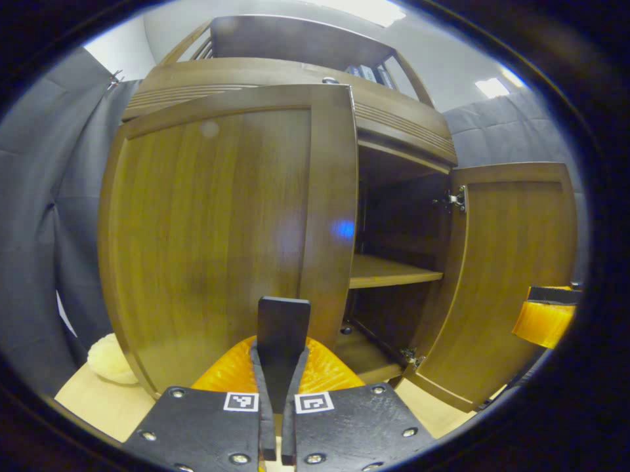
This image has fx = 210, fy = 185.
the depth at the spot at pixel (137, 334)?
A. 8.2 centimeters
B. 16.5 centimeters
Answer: B.
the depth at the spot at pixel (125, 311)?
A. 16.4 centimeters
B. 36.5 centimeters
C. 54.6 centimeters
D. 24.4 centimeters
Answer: A.
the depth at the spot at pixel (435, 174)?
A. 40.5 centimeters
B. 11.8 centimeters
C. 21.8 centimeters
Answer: A.
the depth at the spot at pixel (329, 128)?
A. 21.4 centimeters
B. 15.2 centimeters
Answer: B.
